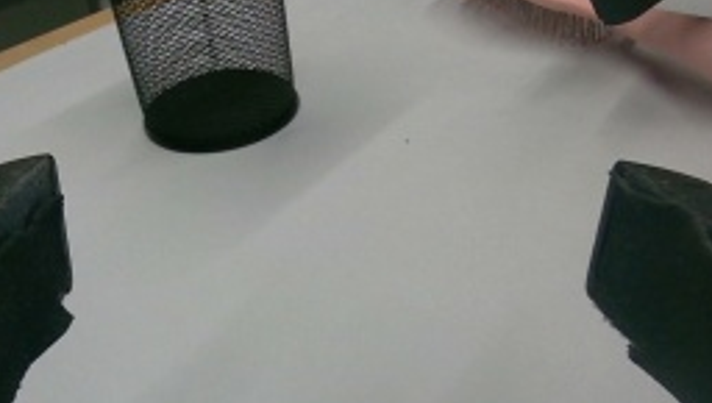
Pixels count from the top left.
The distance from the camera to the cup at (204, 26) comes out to 255 millimeters.
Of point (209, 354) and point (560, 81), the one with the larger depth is point (560, 81).
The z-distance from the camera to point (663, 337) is 83 millimeters.
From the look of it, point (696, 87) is 313 millimeters from the camera.
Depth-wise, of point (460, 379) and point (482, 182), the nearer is point (460, 379).
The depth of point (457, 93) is 324 millimeters.
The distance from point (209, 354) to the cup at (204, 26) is 142 millimeters.
